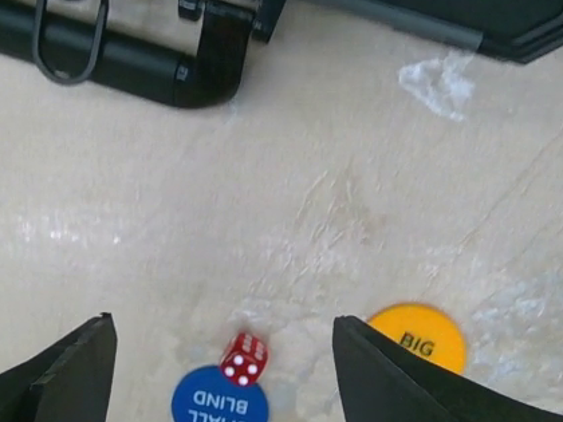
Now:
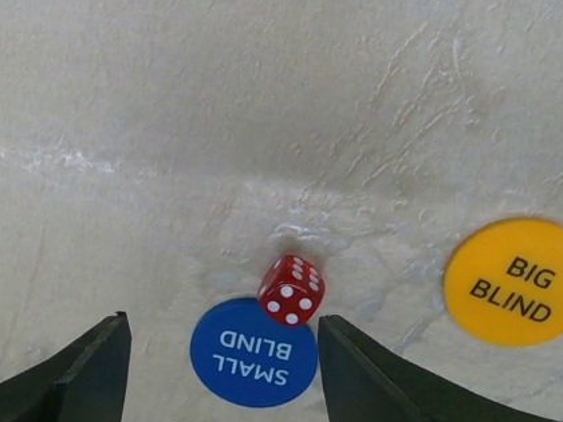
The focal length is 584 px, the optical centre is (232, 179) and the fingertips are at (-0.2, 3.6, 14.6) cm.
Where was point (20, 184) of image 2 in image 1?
[45, 281]
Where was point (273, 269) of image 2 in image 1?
[230, 343]
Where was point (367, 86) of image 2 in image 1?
[290, 212]
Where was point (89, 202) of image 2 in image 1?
[95, 295]
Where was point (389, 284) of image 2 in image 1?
[317, 354]
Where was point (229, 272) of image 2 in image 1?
[199, 346]
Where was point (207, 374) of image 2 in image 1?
out of view
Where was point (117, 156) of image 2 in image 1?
[116, 261]
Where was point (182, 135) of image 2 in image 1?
[163, 246]
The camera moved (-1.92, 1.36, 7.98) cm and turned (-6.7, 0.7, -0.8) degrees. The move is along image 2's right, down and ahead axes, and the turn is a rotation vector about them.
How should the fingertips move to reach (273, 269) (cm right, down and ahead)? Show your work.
Match in image 1: (230, 343)
Lens distortion: small
With the camera's turn undone = (230, 343) rotated by (6.7, -0.7, 0.8) degrees = (221, 271)
Disparity in x = 221 − 273 = -52 px
Pixels from centre = 221 − 232 = -11 px
Depth = (focal length × move right − pixels from centre × move ahead) / disparity = (584 × (-1.92) − (-11) × 7.98) / (-52) = (-1121.28 − (-87.78)) / (-52) = -1033.5 / (-52) = 19.9 cm
Right of the camera = (x − centre x) × depth / focal length = (273 − 232) × 19.9 / 584 = 1.4 cm
Down from the camera = (y − centre y) × depth / focal length = (269 − 179) × 19.9 / 584 = 3.1 cm
From the fingertips = (right, down, depth) − fingertips = (1.4, 3.1, 19.9) − (-0.2, 3.6, 14.6) = (1.6, -0.5, 5.3) cm
Between the fingers? no
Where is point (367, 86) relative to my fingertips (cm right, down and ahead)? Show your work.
Match in image 1: (290, 212)
Lens distortion: small
With the camera's turn undone = (290, 212) rotated by (6.7, -0.7, 0.8) degrees = (283, 144)
Disparity in x = 283 − 367 = -84 px
Pixels from centre = 283 − 232 = 51 px
Depth = (focal length × move right − pixels from centre × move ahead) / disparity = (584 × (-1.92) − 51 × 7.98) / (-84) = (-1121.28 − 406.98) / (-84) = -1528.26 / (-84) = 18.2 cm
Right of the camera = (x − centre x) × depth / focal length = (367 − 232) × 18.2 / 584 = 4.2 cm
Down from the camera = (y − centre y) × depth / focal length = (86 − 179) × 18.2 / 584 = -2.9 cm
From the fingertips = (right, down, depth) − fingertips = (4.2, -2.9, 18.2) − (-0.2, 3.6, 14.6) = (4.4, -6.5, 3.6) cm
Between the fingers? no
